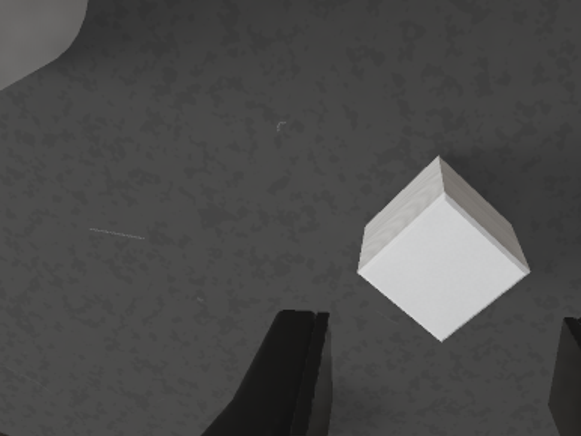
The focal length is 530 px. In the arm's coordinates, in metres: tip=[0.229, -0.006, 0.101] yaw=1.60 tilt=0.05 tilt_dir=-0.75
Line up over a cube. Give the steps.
Cube: at (441, 251)
Going straight down, the gripper lands at: (430, 229)
Error right in the picture ≈ 0.004 m
Error up in the picture ≈ -0.006 m
Picture right, in the arm's axes = (cos(yaw), sin(yaw)) = (cos(1.60), sin(1.60)) = (-0.029, 1.000)
Picture up, in the arm's axes = (-sin(yaw), cos(yaw)) = (-1.000, -0.029)
Move = error right × picture right + error up × picture up = 0.004 × (-0.029, 1.000) + (-0.006) × (-1.000, -0.029) = (0.006, 0.004) m
Goal = tip + move = (0.229, -0.006) + (0.006, 0.004) = (0.235, -0.002) m
Length of the move = √(0.006² + 0.004²) = 0.007 m
Already lined up (within 0.02 m)? 0.007 < 0.02, so yes
